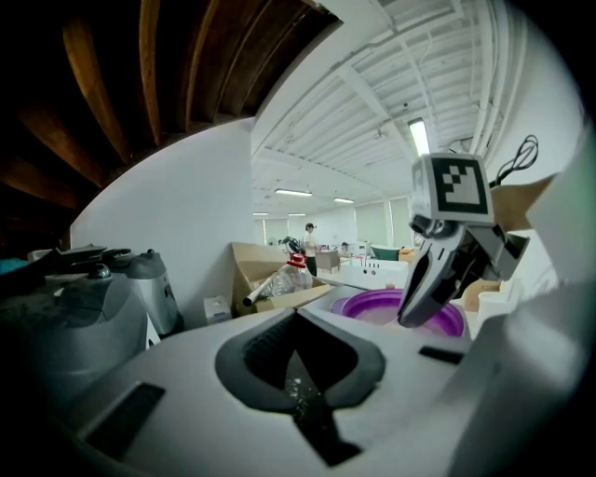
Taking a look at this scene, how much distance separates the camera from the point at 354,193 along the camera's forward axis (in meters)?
4.679

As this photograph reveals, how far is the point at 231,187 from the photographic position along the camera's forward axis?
4.046ft

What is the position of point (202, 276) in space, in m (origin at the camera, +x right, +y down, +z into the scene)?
(-0.801, 0.325, 1.057)

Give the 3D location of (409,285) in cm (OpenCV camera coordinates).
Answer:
(14.7, 6.1, 14.8)

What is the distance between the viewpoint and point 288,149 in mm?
2143

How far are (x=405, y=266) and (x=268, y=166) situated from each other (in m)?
3.403

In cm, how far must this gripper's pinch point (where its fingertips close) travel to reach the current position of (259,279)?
113.6

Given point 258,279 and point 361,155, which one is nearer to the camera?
point 258,279

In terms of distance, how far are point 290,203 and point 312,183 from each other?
4.866ft

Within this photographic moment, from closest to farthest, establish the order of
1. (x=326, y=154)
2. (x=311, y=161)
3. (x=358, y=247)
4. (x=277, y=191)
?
(x=326, y=154) → (x=311, y=161) → (x=277, y=191) → (x=358, y=247)

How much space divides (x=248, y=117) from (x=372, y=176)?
3.466 metres

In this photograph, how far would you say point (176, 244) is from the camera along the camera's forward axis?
3.036ft

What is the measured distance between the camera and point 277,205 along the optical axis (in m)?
5.077

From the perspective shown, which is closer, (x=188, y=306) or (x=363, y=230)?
(x=188, y=306)

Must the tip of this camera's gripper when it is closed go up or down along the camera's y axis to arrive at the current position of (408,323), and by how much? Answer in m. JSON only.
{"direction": "down", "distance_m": 0.045}

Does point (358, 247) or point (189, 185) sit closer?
point (189, 185)

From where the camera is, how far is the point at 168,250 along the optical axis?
880 millimetres

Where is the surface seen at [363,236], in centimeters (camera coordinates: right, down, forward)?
(279.0, -9.5, 543.7)

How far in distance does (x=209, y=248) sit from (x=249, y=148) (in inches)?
43.96

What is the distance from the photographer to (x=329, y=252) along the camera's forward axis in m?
4.349

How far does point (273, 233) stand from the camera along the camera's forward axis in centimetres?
543.5

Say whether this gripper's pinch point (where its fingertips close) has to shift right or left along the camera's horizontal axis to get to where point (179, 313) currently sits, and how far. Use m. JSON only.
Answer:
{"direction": "left", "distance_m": 0.790}

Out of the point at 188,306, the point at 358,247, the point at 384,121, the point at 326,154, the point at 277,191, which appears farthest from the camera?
the point at 358,247

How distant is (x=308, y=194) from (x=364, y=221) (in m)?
2.934

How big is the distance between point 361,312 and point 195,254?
1254 millimetres

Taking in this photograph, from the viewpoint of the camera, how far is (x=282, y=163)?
2.263 meters

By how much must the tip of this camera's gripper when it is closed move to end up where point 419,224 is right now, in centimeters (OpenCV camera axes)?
(13.9, -7.1, 2.5)
